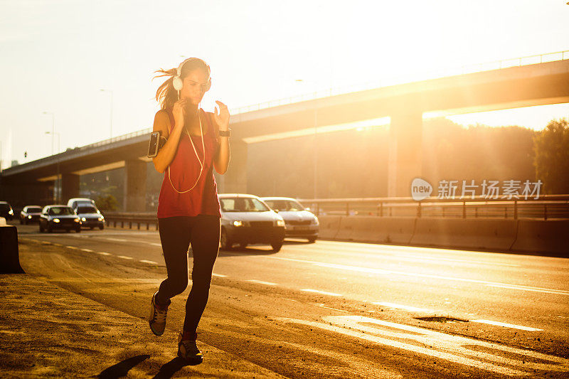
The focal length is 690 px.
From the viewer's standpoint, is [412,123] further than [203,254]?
Yes

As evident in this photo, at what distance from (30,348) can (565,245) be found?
52.6ft

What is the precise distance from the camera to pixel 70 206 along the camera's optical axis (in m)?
39.0

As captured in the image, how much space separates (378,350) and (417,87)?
42.5m

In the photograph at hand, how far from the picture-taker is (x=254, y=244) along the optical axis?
21469mm

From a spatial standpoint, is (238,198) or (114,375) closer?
(114,375)

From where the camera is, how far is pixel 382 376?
438 cm

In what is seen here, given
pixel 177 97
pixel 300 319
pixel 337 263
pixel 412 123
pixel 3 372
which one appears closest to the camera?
pixel 3 372

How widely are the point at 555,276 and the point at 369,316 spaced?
5867 mm

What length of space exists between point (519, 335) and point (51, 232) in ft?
98.2

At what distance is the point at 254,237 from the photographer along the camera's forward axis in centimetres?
1788

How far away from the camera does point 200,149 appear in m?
4.47

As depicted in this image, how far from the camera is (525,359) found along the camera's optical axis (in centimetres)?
508

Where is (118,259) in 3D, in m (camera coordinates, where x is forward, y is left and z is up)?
(14.71, 3.54, -1.49)

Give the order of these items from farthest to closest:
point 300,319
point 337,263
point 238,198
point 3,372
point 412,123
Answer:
1. point 412,123
2. point 238,198
3. point 337,263
4. point 300,319
5. point 3,372

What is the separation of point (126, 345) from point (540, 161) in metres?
76.3

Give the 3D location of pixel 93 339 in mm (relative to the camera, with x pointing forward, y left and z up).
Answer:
(4879, 1350, -1061)

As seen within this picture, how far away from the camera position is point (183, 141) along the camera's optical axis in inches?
174

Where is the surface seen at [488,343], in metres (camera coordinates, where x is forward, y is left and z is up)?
(5.73, -1.70, -1.27)

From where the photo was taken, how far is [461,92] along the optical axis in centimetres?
4503

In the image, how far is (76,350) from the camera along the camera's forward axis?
4.50 metres

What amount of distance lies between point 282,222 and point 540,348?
42.9 ft
